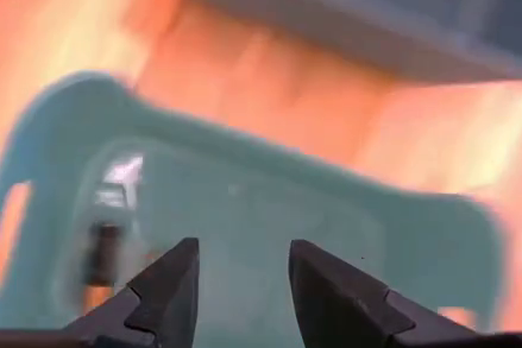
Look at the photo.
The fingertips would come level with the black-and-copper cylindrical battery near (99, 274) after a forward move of 3.1 in.
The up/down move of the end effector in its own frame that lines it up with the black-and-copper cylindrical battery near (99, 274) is 2.2 in down.
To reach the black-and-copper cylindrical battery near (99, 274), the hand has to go left.
